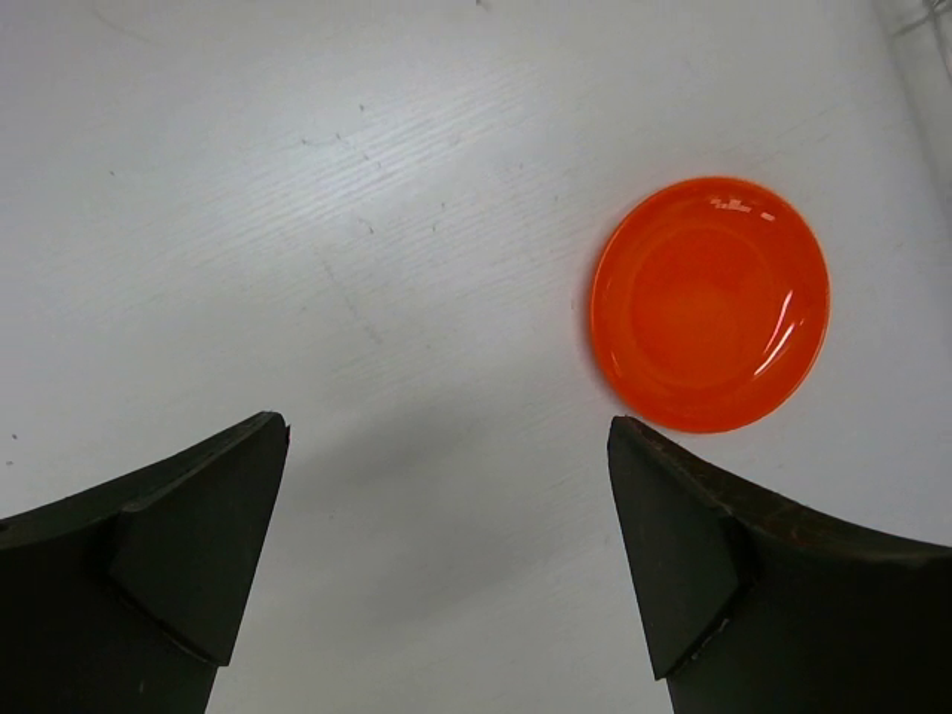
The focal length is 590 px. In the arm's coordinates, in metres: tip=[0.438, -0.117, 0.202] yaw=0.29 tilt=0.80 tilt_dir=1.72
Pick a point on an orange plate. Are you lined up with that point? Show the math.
Orange plate: pixel (708, 313)
Spot straight below the gripper: (410, 360)
Offset right in the picture ≈ 0.181 m
Offset up in the picture ≈ 0.026 m
Picture right, in the arm's axes = (cos(yaw), sin(yaw)) = (cos(0.29), sin(0.29)) = (0.958, 0.286)
Picture up, in the arm's axes = (-sin(yaw), cos(yaw)) = (-0.286, 0.958)
Move = offset right × picture right + offset up × picture up = 0.181 × (0.958, 0.286) + 0.026 × (-0.286, 0.958) = (0.166, 0.077) m
Goal = tip + move = (0.438, -0.117) + (0.166, 0.077) = (0.604, -0.040) m
Distance to move = √(0.166² + 0.077²) = 0.183 m
Lined up (within 0.02 m)? 0.183 ≥ 0.02, so no
